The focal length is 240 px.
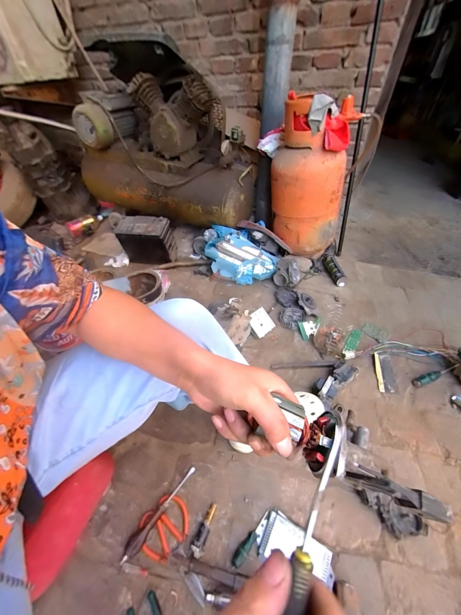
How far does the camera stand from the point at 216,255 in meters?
1.09

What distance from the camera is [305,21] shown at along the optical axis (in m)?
0.98

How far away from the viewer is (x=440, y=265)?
113.9 centimetres

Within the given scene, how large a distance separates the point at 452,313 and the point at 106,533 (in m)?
1.30

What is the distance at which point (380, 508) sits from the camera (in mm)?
546

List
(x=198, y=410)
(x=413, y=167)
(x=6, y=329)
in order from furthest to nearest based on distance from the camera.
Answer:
(x=413, y=167)
(x=198, y=410)
(x=6, y=329)

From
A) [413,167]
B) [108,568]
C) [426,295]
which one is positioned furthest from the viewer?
[413,167]

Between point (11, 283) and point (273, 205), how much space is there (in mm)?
1106

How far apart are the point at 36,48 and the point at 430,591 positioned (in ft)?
7.44

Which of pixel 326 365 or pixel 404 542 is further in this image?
pixel 326 365

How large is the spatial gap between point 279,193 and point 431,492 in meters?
1.09

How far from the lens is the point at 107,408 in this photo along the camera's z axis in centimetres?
34.3

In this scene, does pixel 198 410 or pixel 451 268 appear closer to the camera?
pixel 198 410

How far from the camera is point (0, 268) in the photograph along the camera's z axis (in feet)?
0.73

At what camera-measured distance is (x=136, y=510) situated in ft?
1.87

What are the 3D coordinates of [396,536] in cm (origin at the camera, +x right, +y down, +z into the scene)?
(35.3, 48.7, 51.8)

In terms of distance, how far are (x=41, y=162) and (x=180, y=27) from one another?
37.22 inches

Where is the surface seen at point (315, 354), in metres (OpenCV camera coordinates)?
(0.300, 0.164, 0.858)

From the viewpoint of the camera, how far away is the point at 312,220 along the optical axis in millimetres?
1066

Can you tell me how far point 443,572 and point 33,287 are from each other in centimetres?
87.7

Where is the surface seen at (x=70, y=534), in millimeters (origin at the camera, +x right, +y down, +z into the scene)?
(-303, 430, 462)

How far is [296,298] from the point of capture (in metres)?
1.03

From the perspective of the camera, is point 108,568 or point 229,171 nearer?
point 108,568
